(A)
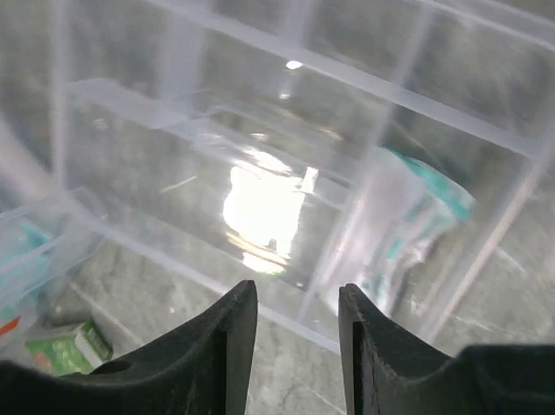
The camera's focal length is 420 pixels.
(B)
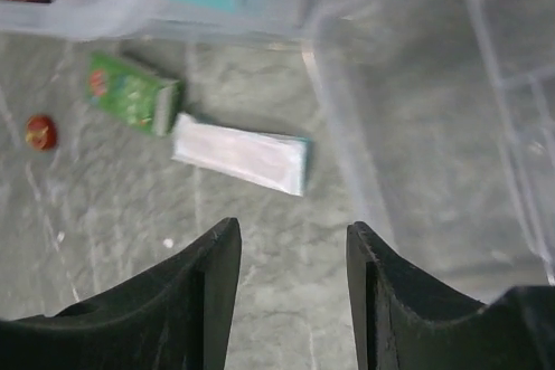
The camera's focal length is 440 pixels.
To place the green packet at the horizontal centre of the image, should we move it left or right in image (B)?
right

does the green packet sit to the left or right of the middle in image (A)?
left

